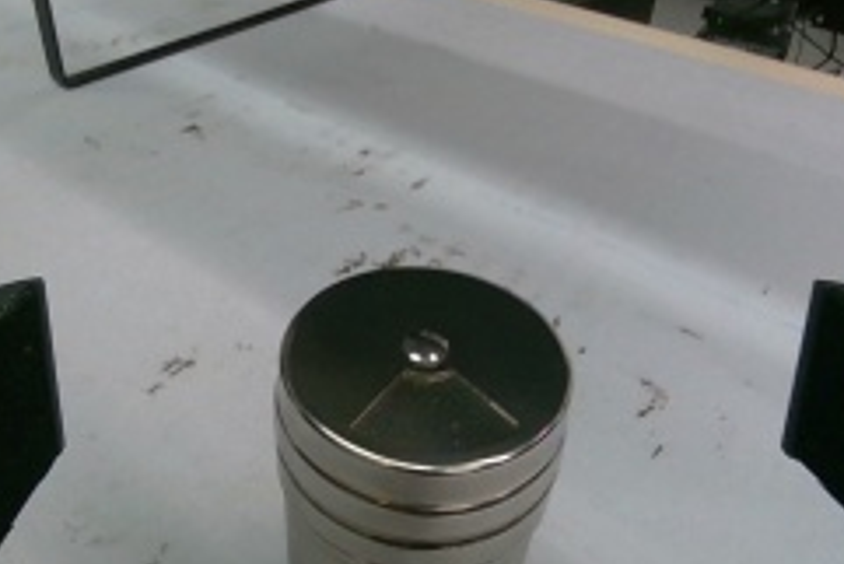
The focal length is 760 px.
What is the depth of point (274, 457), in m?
0.188
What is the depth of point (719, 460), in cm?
19.1
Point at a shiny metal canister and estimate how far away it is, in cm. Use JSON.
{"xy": [425, 376], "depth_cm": 10.2}
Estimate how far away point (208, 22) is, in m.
0.436
